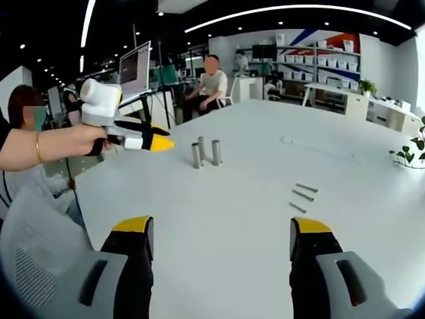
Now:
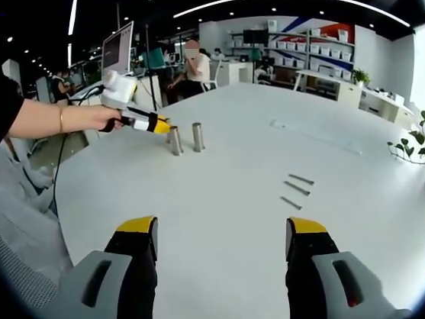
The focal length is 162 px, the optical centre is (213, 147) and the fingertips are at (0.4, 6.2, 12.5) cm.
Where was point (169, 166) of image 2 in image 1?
[189, 179]
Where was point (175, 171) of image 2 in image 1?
[194, 183]
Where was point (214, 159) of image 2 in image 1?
[229, 172]
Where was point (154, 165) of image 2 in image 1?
[174, 178]
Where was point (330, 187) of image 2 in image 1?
[336, 196]
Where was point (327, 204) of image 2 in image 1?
[330, 209]
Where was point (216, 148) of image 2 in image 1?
[231, 162]
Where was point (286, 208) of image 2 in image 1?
[292, 213]
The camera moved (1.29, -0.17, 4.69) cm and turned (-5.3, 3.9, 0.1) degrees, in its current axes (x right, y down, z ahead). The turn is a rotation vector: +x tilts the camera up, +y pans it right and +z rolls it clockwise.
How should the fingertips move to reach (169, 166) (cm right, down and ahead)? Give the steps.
Same point in image 1: (189, 179)
Lens distortion: small
Corrected for the turn = (189, 179) rotated by (5.3, -3.9, -0.1) degrees = (178, 164)
Parallax in x = 178 − 169 = 9 px, too small to triangulate
Estimated depth ≈ 32.4 cm
Right of the camera ≈ -9.1 cm
Down from the camera ≈ 4.0 cm
From the fingertips = (right, down, depth) − fingertips = (-9.1, 4.0, 32.4) − (0.4, 6.2, 12.5) = (-9.5, -2.2, 19.9) cm
Would the fingertips close on that exact spot? no
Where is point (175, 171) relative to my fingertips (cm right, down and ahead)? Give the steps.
Same point in image 1: (194, 183)
Lens distortion: too large to triangulate
Estimated depth ≈ 31.1 cm
Right of the camera ≈ -7.6 cm
Down from the camera ≈ 4.7 cm
From the fingertips = (right, down, depth) − fingertips = (-7.6, 4.7, 31.1) − (0.4, 6.2, 12.5) = (-8.0, -1.5, 18.6) cm
Would the fingertips close on that exact spot? no
